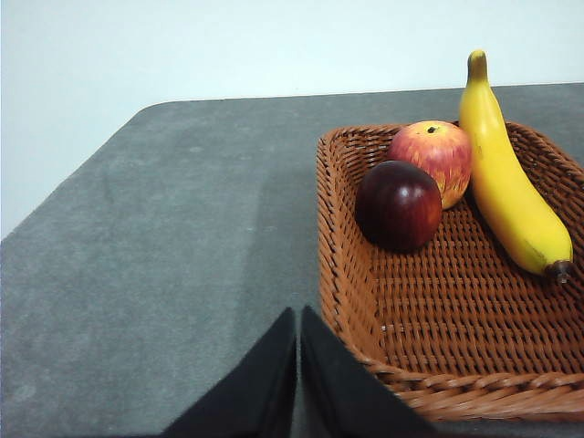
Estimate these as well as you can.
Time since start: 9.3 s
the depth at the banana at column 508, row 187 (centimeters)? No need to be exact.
32 cm

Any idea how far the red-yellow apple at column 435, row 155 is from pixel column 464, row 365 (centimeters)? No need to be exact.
16 cm

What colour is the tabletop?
The tabletop is grey.

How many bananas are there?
Just one.

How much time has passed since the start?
9.3 seconds have passed since the start.

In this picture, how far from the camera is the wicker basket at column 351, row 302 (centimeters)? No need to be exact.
22 cm

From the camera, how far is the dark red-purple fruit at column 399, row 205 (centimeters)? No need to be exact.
29 cm

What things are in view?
A banana, a red-yellow apple and a dark round fruit are in a wicker basket on a grey surface, with a dark gripper at the bottom edge.

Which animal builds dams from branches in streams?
Beavers build dams from branches in streams.

